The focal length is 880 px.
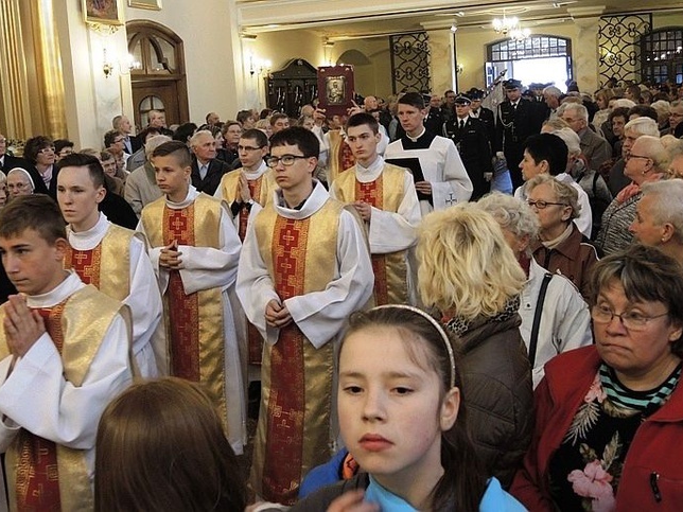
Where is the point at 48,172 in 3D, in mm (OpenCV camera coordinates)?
(-3061, -875, 9287)

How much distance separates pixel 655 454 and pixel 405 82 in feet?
83.8

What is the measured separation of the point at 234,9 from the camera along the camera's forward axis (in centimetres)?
1856

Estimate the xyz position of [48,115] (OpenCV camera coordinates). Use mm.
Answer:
(-4557, -2193, 13829)

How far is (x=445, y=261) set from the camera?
2.66 meters

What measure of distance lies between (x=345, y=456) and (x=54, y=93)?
12.7m

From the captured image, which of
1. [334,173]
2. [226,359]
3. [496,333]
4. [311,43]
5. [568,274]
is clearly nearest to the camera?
[496,333]

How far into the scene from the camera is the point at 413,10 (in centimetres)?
1740

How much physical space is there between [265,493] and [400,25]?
72.1ft

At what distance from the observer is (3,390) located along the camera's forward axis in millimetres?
3022

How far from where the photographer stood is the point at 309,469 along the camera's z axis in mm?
4714

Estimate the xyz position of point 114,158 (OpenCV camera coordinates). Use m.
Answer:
(-2.49, -1.07, 9.72)

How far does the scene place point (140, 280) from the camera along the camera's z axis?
4.51m

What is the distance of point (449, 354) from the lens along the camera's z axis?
176 cm

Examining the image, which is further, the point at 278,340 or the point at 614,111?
the point at 614,111

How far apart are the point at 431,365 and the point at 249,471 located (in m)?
3.67

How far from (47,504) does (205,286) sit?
2.30 m

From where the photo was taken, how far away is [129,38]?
52.8 feet

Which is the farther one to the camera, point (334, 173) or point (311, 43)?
point (311, 43)

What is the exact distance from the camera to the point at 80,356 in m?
3.22

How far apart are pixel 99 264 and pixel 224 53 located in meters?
14.8

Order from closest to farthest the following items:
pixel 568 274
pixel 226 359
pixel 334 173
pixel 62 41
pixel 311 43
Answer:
pixel 568 274
pixel 226 359
pixel 334 173
pixel 62 41
pixel 311 43

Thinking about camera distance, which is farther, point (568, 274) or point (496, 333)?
point (568, 274)
